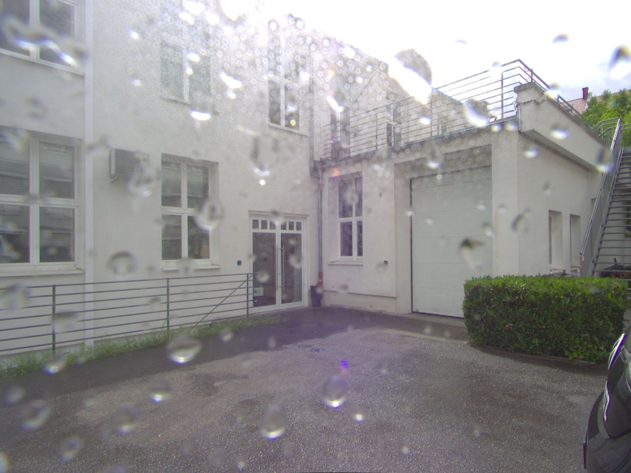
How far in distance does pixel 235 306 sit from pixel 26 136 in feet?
17.2

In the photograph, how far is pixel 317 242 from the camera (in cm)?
1154

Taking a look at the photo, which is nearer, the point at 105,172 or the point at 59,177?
the point at 105,172

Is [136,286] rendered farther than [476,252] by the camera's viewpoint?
No

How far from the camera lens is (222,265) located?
30.9 feet

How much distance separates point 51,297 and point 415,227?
7901mm

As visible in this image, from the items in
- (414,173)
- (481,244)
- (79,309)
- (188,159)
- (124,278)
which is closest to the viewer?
(79,309)

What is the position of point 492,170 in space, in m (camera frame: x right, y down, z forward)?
(3.94, -1.41, 8.45)

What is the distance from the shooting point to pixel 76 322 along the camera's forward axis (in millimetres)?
7428

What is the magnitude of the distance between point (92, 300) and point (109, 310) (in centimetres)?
37

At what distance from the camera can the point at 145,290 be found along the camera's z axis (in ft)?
27.1

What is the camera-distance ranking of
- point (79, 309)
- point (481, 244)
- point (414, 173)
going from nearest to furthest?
point (79, 309) → point (481, 244) → point (414, 173)

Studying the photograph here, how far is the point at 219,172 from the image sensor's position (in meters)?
9.52

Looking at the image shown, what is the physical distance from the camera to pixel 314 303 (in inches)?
435

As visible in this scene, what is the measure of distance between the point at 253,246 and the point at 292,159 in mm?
2679

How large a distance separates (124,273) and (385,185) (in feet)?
20.3

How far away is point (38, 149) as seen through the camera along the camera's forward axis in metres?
7.47

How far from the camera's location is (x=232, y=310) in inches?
378

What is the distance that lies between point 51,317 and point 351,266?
668 cm

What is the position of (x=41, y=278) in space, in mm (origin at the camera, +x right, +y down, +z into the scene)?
(-4833, 724, 7095)

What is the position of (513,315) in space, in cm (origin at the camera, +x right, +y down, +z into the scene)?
(288, 111, 546)

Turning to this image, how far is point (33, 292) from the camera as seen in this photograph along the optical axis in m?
7.01

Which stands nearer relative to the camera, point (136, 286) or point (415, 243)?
point (136, 286)
